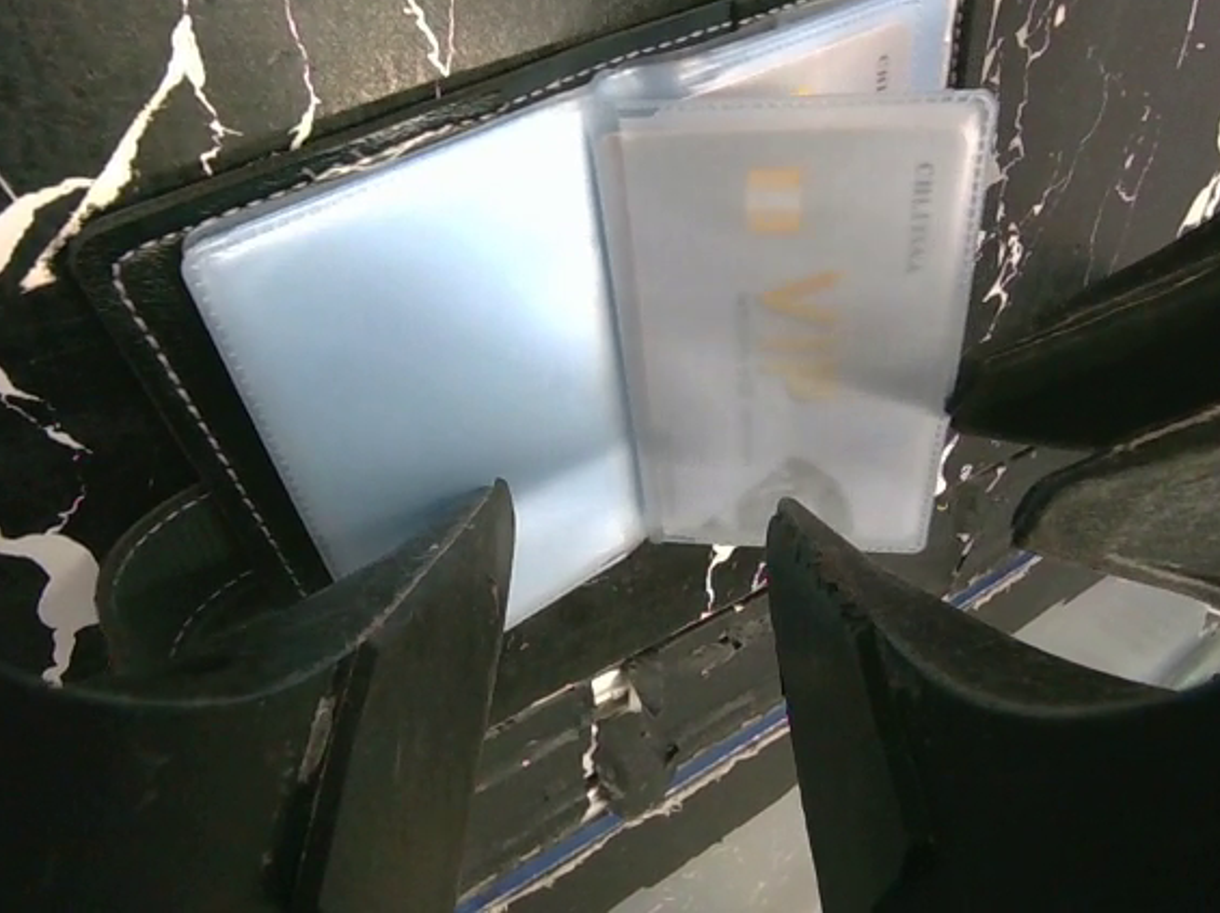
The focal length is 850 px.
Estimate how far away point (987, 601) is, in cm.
35.0
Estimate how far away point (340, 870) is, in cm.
7.1
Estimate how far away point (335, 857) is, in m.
0.068
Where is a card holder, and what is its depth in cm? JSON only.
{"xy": [130, 255], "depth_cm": 10.1}
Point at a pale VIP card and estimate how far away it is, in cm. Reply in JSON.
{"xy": [793, 238], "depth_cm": 13.1}
